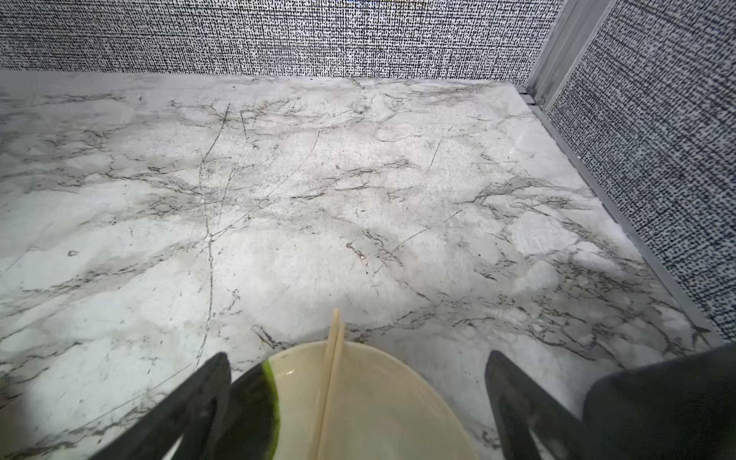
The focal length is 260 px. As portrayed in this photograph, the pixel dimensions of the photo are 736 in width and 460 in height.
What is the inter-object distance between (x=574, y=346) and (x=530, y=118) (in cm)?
27.5

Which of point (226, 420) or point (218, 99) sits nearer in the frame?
point (226, 420)

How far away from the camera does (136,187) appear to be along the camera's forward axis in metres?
0.244

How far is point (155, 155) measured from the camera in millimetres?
271

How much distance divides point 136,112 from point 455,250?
0.399 metres

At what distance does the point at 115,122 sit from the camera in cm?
30.3

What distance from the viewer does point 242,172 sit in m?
0.261

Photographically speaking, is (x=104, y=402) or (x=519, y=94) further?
(x=519, y=94)

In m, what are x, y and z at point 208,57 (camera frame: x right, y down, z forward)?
(-0.213, -0.219, 0.365)

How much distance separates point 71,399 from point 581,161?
548 mm

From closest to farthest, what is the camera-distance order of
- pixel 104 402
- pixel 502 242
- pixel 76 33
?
pixel 104 402
pixel 502 242
pixel 76 33

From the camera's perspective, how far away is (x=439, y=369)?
6.25 inches

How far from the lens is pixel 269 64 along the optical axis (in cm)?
37.0

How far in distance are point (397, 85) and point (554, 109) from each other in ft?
0.718

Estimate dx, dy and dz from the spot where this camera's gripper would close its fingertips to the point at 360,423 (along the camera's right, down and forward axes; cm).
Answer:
(0.0, 4.7, 4.0)

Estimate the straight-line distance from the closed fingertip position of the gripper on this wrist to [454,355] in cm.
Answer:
9.5

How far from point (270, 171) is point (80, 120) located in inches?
9.89

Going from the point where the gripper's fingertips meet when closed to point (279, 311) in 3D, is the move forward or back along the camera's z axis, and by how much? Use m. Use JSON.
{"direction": "forward", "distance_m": 0.083}

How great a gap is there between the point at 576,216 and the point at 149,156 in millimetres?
426

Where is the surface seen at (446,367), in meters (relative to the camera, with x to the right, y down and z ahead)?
(0.055, 0.084, 0.160)

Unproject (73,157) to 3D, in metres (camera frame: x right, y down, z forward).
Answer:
(-0.294, -0.063, 0.264)

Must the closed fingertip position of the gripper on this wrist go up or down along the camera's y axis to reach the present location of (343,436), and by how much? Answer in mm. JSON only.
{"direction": "down", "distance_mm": 51}

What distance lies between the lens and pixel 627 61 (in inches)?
11.67

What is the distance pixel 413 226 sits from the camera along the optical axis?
0.739ft

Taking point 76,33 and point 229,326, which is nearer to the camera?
point 229,326

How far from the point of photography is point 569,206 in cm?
24.4

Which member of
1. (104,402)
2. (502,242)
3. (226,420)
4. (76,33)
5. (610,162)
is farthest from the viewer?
(76,33)
